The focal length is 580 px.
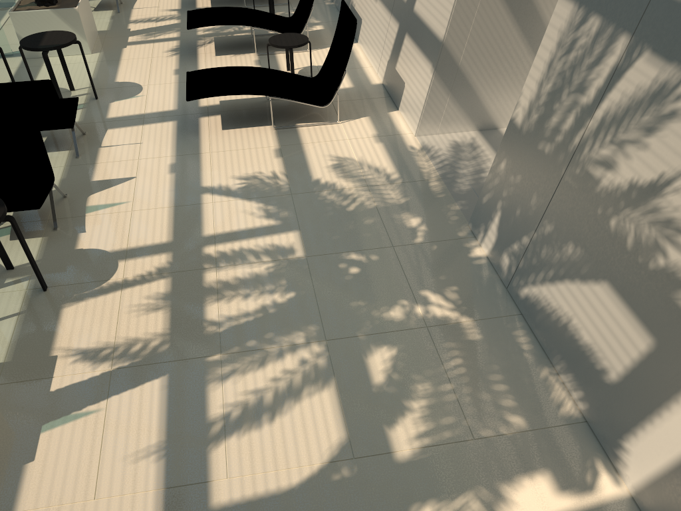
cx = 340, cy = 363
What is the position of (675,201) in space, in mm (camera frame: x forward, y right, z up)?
(3285, 1897, 915)

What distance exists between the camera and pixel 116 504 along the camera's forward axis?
3578 mm

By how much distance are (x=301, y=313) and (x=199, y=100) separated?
183 inches

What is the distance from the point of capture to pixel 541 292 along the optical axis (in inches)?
177

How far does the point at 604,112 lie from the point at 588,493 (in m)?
2.49

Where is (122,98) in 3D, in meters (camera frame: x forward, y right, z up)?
(7.94, -2.99, 3.63)

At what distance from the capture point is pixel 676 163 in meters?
3.28

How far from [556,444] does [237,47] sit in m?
8.40

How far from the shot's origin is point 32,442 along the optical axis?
3911mm

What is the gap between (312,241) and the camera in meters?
5.51

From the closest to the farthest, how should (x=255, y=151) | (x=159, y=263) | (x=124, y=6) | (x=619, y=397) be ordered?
(x=619, y=397)
(x=159, y=263)
(x=255, y=151)
(x=124, y=6)

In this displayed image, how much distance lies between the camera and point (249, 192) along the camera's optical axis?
6151mm

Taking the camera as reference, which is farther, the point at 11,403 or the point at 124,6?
the point at 124,6

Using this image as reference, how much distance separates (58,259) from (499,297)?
400cm

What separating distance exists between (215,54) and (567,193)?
23.1ft

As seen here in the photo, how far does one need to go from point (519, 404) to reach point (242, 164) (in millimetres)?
4299

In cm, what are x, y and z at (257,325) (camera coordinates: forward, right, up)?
(470, -68, 31)

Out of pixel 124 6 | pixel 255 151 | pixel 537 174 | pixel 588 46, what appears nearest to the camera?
pixel 588 46

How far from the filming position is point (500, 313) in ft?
15.6

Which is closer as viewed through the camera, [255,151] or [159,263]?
[159,263]

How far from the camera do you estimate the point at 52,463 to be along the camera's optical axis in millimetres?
3792

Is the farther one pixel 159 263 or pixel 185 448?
pixel 159 263

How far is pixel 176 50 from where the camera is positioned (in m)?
9.25
